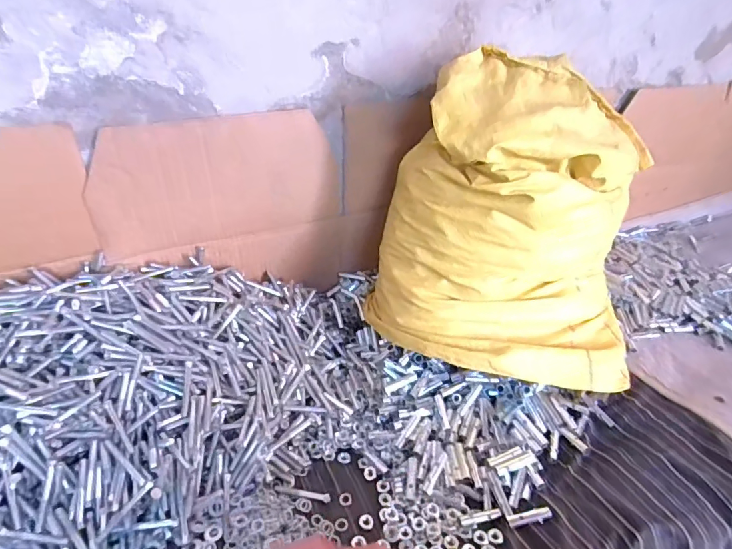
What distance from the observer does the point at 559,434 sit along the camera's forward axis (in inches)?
20.70

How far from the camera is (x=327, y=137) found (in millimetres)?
603

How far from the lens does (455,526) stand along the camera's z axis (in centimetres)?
42.8

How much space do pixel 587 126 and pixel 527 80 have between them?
83 mm

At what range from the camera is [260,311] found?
1.923 ft

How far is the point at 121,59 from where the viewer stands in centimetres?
46.9

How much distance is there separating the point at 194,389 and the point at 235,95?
0.34 m

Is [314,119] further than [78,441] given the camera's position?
Yes

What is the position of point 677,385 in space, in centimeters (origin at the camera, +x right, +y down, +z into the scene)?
(41.3, 14.7, 60.2)

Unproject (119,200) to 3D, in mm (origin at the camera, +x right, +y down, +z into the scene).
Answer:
(-292, -87, 536)

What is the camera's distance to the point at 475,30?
0.61 meters

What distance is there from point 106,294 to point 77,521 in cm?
23.2

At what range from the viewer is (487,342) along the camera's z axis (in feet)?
1.79

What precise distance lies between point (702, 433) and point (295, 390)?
47.8 centimetres

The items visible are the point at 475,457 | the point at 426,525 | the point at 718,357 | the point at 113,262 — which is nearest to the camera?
the point at 426,525

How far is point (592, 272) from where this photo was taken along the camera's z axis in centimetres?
58.7

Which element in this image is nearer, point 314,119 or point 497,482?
point 497,482

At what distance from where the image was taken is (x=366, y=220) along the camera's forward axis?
68.7cm

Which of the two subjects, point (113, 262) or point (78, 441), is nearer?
point (78, 441)

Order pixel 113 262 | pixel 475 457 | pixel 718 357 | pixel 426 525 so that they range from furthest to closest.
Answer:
1. pixel 718 357
2. pixel 113 262
3. pixel 475 457
4. pixel 426 525

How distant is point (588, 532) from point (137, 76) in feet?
2.11

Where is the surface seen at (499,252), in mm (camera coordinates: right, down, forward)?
(155, -25, 525)

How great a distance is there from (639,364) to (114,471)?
660 millimetres
